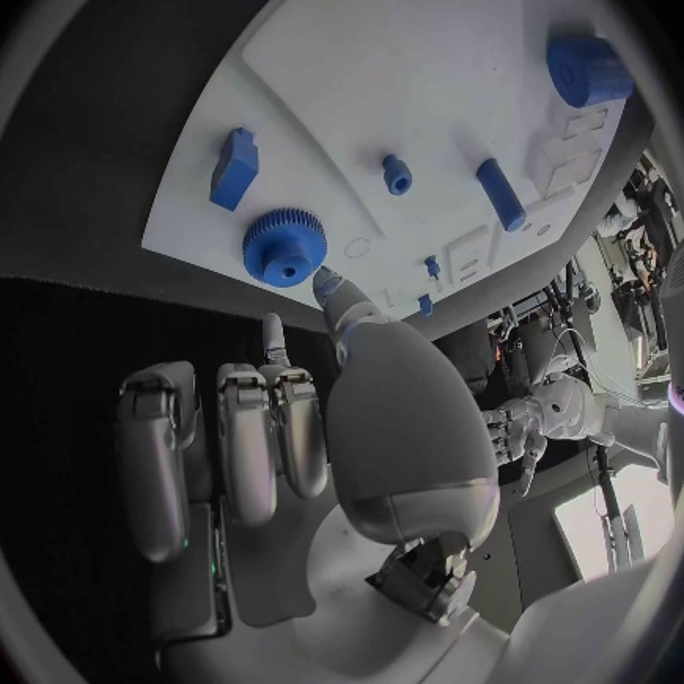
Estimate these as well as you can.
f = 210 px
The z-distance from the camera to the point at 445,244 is 8 in.
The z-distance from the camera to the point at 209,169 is 3 in.
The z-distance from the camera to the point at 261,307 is 9 in.
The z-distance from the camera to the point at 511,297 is 21 in.
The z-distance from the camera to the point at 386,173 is 4 in.
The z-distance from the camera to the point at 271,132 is 3 in.
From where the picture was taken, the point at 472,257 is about 9 in away.
